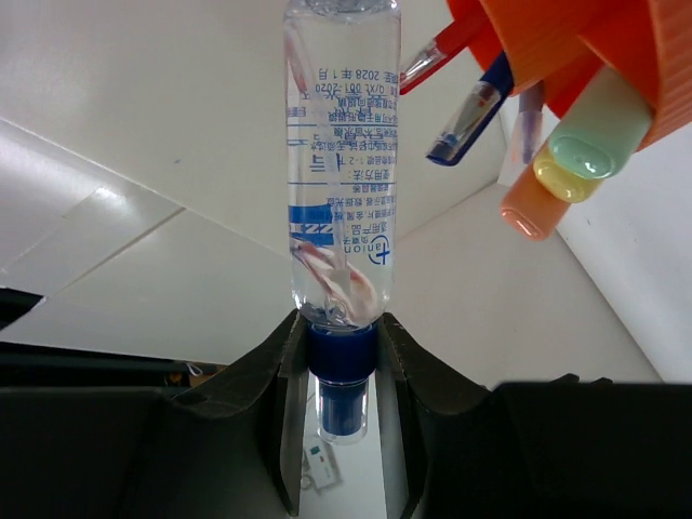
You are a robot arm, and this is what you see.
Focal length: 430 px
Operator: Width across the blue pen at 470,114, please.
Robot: 1.2 centimeters
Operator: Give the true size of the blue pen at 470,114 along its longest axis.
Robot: 4.5 centimeters
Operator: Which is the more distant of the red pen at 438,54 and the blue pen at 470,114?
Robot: the red pen
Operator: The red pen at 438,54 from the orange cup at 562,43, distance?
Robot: 6.1 centimeters
